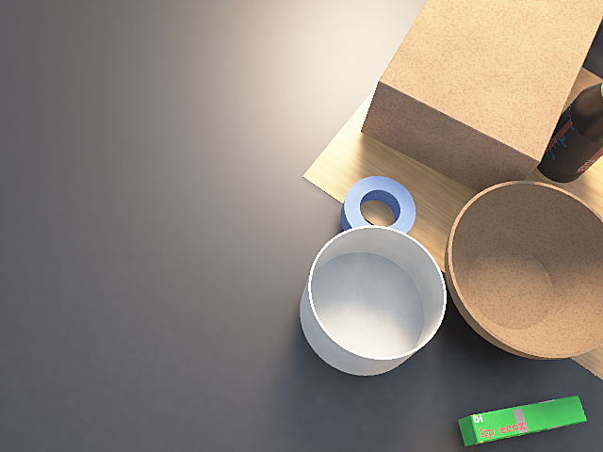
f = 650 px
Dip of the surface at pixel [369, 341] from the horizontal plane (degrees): 0°
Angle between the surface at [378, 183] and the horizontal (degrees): 0°
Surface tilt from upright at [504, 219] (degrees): 39°
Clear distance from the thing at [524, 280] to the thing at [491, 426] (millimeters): 28 mm
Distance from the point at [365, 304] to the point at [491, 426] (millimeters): 119 mm
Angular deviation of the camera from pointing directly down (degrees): 24°
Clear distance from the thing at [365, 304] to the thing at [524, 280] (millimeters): 7 mm
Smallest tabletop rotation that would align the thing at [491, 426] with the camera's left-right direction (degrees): 11°
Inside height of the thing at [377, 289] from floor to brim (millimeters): 48 mm
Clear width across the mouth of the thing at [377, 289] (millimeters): 91 mm
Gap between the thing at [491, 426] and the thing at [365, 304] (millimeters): 55 mm
